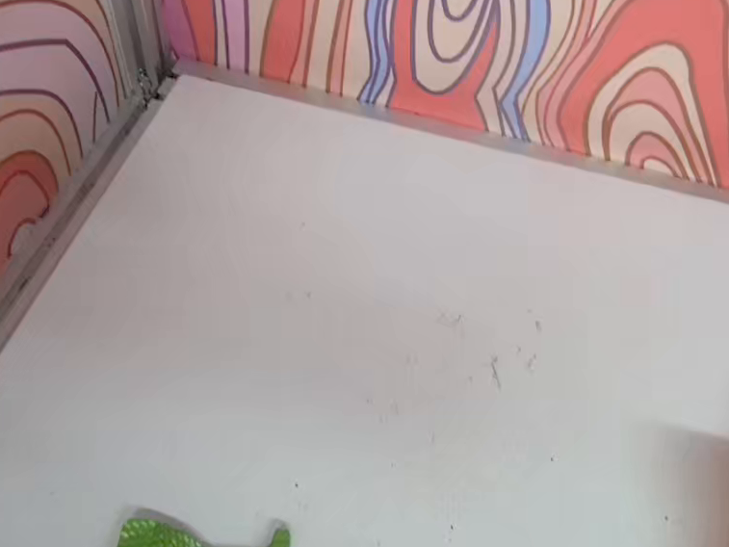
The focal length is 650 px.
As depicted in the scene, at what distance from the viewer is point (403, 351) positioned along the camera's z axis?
44.3 cm

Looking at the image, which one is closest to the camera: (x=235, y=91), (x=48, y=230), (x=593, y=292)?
(x=593, y=292)

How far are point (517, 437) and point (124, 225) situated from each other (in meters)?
0.31

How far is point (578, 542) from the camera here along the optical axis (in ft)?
1.24

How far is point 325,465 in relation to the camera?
0.40 m

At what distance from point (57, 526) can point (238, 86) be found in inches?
14.92

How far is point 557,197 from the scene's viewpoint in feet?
1.76

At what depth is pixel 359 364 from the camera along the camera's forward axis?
1.424 feet

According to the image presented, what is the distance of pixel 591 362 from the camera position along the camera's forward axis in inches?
17.62

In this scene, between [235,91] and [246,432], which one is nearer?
[246,432]

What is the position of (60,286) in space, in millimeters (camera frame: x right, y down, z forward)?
(-202, 6, 451)

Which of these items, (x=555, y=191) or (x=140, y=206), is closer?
(x=140, y=206)

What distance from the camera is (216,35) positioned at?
23.53 inches

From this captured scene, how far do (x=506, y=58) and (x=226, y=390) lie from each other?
34.6 centimetres

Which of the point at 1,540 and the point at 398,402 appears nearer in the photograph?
the point at 1,540

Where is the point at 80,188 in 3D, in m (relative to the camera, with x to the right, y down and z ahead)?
(-0.229, -0.067, 0.543)

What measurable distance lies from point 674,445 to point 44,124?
1.667 feet

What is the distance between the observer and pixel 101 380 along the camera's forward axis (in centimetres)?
41.6

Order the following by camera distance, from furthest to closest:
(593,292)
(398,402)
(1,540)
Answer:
(593,292)
(398,402)
(1,540)

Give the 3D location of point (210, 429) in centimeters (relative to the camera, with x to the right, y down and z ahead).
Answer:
(-9.0, 8.6, 40.3)

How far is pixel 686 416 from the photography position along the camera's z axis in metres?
0.43

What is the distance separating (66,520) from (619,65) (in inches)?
19.68

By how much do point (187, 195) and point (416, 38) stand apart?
0.23 m
